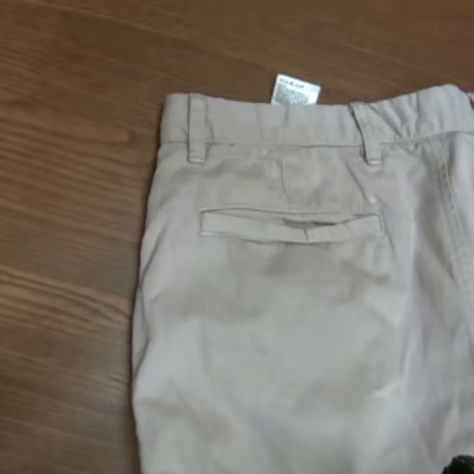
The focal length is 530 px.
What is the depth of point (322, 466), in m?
0.379
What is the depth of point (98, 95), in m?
0.404
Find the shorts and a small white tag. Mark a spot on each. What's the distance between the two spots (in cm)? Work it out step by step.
Shorts: at (425, 286), depth: about 41.7 cm
Small white tag: at (295, 92), depth: about 43.0 cm
Offset in the image plane: about 18.7 cm
Depth offset = 43.0 - 41.7 = 1.3 cm
Straight-line distance = sqrt(offset in the image plane^2 + depth offset^2) = sqrt(18.7^2 + 1.3^2) = 18.7 cm
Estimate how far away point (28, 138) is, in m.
0.389
